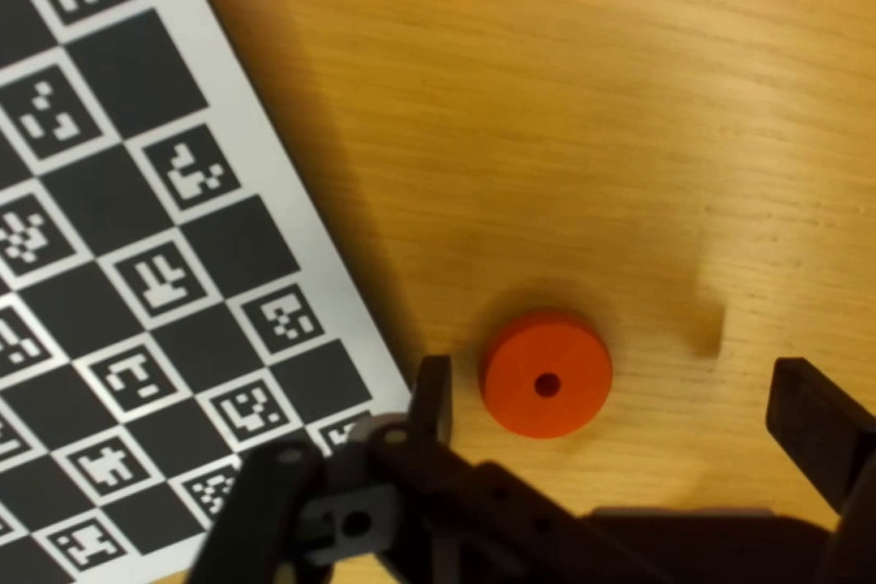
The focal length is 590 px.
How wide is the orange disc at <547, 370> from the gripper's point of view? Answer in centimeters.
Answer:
3.7 centimeters or so.
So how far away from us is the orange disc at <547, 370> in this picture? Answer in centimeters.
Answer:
Roughly 16.2 centimeters.
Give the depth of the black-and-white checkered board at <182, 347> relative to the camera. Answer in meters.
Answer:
Close to 0.147 meters.
